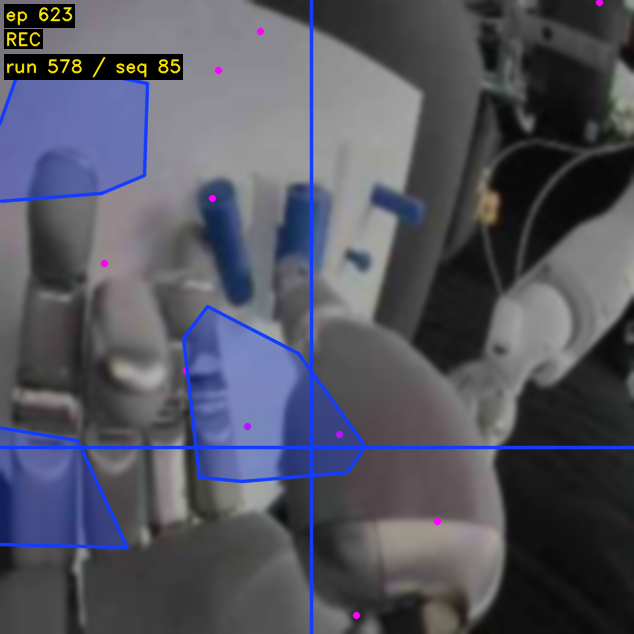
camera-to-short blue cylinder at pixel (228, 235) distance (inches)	5.1
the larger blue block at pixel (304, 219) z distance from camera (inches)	6.1
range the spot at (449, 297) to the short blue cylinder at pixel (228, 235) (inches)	110.7
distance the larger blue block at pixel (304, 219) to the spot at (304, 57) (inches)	2.9
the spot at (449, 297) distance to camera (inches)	105.3
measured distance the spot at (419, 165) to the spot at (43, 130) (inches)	15.5
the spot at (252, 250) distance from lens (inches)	6.7
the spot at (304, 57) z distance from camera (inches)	6.0
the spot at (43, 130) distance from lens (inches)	2.6
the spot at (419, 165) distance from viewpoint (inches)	15.1
